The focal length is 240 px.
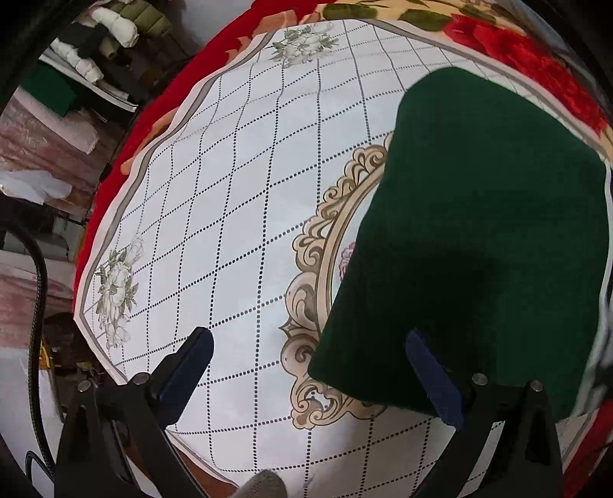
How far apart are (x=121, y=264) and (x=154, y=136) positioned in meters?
0.234

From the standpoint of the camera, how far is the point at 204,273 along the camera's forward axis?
23.8 cm

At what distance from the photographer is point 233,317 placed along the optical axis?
0.218m

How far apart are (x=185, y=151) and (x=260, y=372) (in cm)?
30.9

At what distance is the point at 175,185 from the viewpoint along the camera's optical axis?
276 millimetres

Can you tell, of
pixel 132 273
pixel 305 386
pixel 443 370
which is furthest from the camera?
pixel 132 273

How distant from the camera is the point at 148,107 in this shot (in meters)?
0.326

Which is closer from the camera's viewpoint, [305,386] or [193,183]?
[305,386]

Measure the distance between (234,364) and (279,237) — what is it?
0.441 ft

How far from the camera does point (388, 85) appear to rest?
226mm

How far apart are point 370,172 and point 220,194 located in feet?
0.565

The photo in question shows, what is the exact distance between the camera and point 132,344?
0.785 ft

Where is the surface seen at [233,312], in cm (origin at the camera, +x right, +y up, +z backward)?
(-7.6, -5.2, -22.0)

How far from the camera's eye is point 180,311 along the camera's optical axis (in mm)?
234

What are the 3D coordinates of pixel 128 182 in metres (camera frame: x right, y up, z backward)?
(-0.314, 0.133, -0.295)

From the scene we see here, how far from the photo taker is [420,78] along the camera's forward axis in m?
0.220

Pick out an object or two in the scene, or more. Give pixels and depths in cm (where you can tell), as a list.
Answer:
- dark green jacket [482, 237]
- red floral blanket [509, 49]
- white quilted bed cover [237, 215]: 24.3 cm
- black cable [38, 291]
